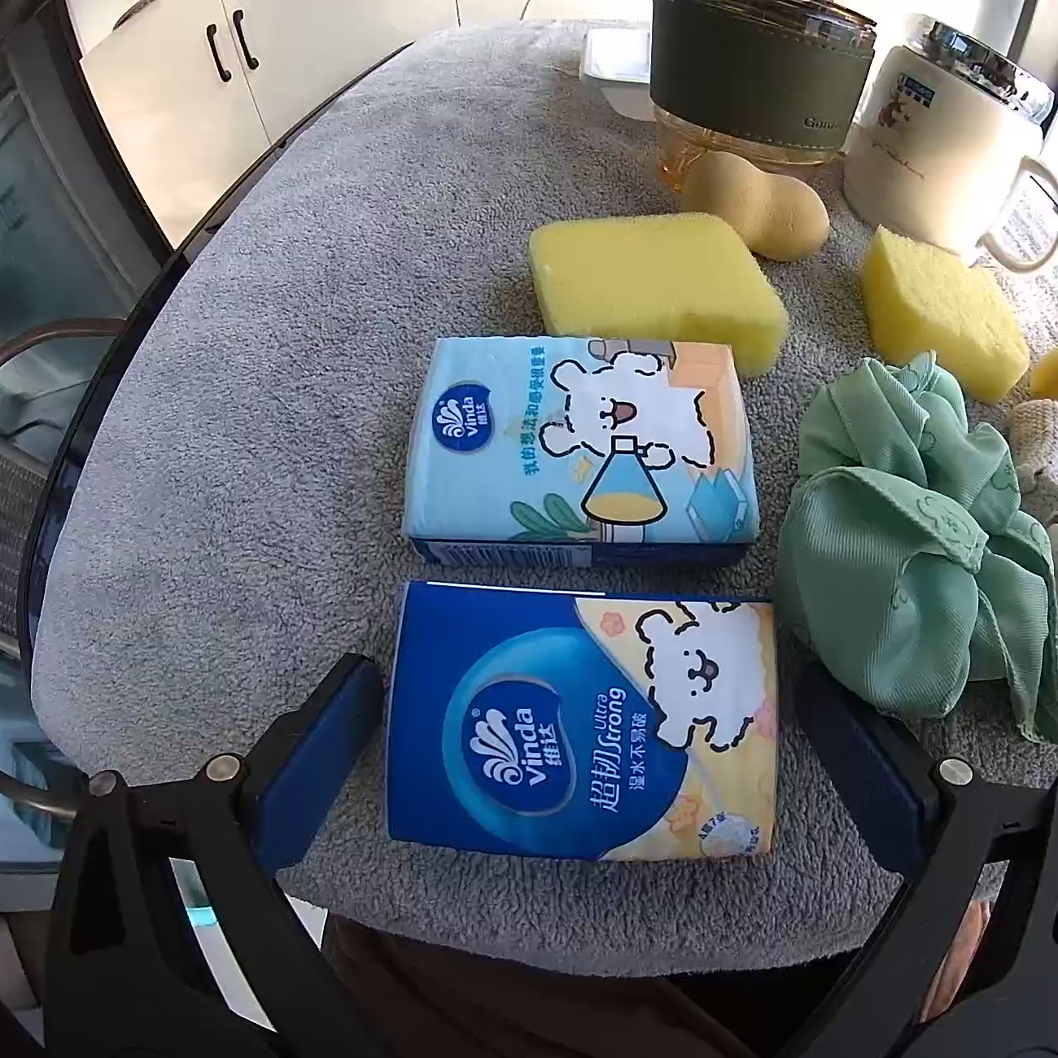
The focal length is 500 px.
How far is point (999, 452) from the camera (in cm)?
8.6
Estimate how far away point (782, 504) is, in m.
0.126
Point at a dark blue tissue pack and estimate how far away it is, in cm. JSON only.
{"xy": [583, 717], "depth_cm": 8.2}
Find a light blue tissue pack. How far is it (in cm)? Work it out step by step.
Location: (583, 452)
Opposite edges: (409, 447), (751, 453)
Apparent size = sqrt((751 - 409)^2 + (453 - 447)^2) = 342 px
Real size ≈ 7.3 cm
Depth = focal length * real size / apparent size = 500 * 7.3 / 342 = 10.7 cm
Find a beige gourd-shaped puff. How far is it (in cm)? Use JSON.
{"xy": [754, 203], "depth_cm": 13.9}
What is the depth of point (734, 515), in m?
0.098
